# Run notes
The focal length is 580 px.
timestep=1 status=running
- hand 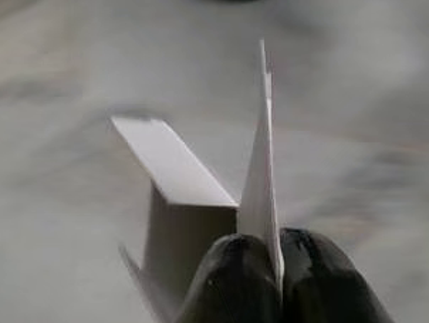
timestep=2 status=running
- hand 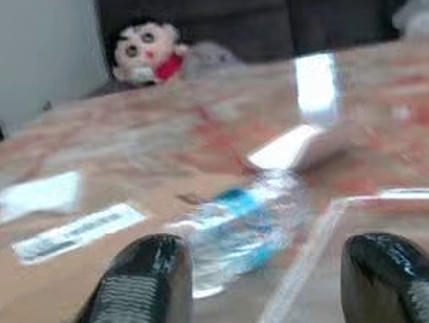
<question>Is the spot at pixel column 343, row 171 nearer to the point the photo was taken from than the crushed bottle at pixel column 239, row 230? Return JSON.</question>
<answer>{"value": false}</answer>
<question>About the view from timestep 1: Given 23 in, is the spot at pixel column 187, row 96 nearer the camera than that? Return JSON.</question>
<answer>{"value": false}</answer>
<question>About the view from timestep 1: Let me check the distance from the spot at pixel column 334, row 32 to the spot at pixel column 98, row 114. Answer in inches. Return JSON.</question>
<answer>{"value_in": 14.7}</answer>
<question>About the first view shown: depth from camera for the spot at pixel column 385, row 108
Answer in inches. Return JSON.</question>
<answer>{"value_in": 32.7}</answer>
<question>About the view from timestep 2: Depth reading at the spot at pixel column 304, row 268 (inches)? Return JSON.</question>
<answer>{"value_in": 14.1}</answer>
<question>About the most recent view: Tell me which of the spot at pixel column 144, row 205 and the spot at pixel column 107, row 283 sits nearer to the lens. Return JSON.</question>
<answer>{"value": "spot at pixel column 107, row 283"}</answer>
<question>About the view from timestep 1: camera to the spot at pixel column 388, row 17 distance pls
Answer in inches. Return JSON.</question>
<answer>{"value_in": 34.5}</answer>
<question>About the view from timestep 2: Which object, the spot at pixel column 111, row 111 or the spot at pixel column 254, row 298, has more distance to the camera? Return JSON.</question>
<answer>{"value": "spot at pixel column 111, row 111"}</answer>
